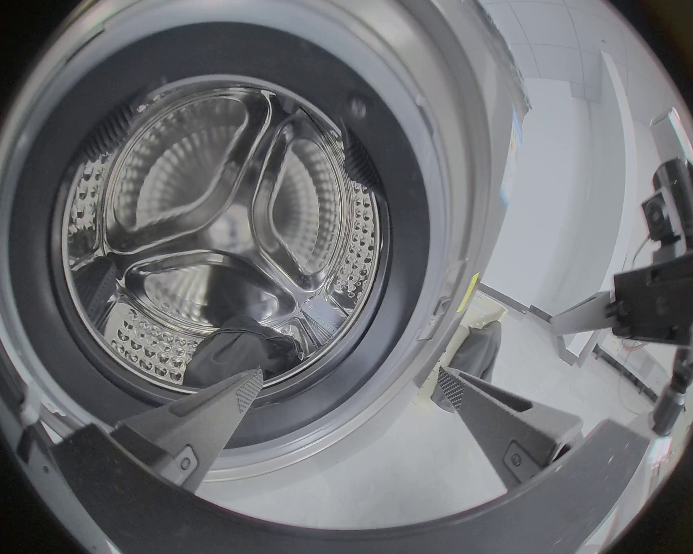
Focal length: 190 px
Given the drum near (217, 180) and point (443, 289), return the one farther from the camera.

I'd go with the drum near (217, 180).

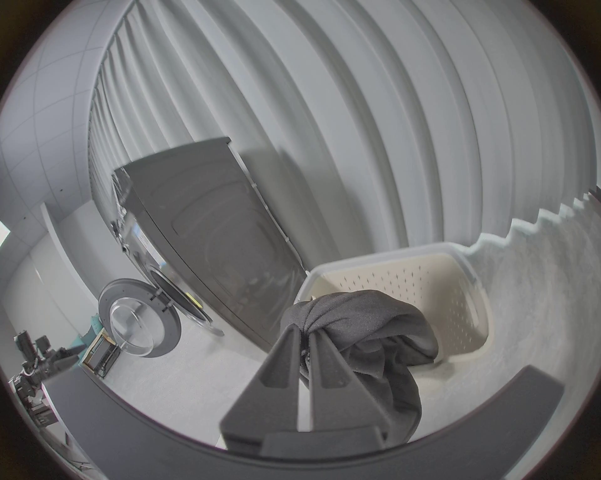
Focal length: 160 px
Given point (349, 245) and point (321, 268), return the one farther from the camera.

I'd go with point (349, 245).

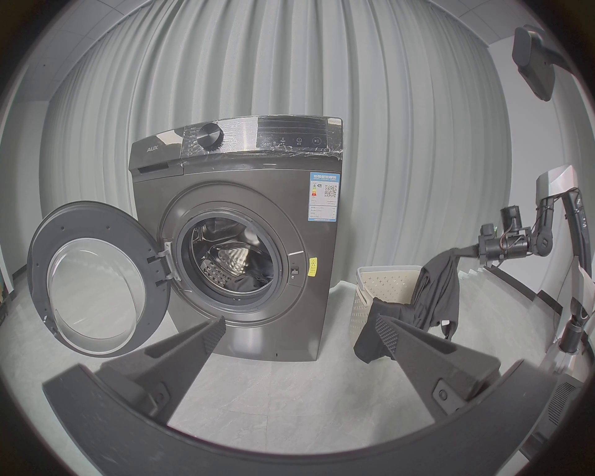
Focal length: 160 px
Given point (199, 315) and the drum near (248, 282), return the one farther from the camera.

I'd go with the drum near (248, 282).

